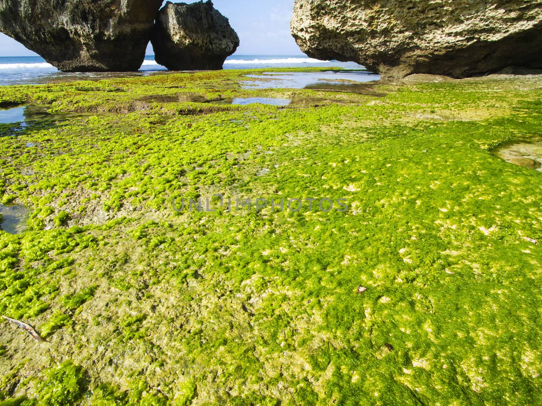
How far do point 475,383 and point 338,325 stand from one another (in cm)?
113

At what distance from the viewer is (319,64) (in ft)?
236

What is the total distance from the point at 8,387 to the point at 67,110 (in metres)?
14.2

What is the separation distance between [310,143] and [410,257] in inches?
185

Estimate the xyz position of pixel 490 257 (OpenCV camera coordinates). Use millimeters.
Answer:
(2683, 673, 3694)

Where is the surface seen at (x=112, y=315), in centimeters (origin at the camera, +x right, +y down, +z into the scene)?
(-173, 123, 311)

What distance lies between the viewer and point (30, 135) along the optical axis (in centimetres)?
918

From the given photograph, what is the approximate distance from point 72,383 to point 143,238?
217 centimetres

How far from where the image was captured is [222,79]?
25179mm

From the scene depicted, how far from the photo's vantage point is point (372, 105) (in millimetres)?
12536

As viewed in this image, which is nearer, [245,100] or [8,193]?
[8,193]

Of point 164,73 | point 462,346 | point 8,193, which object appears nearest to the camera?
point 462,346

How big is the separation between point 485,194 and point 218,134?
6.72 metres

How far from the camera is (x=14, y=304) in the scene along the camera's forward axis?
10.5 feet

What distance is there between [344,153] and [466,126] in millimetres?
4087

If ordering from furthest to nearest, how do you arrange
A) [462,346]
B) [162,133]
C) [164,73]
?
[164,73] > [162,133] > [462,346]

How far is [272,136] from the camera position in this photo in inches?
336

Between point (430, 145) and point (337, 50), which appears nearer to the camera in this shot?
point (430, 145)

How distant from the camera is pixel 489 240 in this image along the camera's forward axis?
4.01m

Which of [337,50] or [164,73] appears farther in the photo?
[164,73]

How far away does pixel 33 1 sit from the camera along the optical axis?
31842 millimetres

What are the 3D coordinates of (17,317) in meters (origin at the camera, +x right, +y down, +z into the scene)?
(-2.77, 1.25, 3.06)

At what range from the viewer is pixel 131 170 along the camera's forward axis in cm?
645
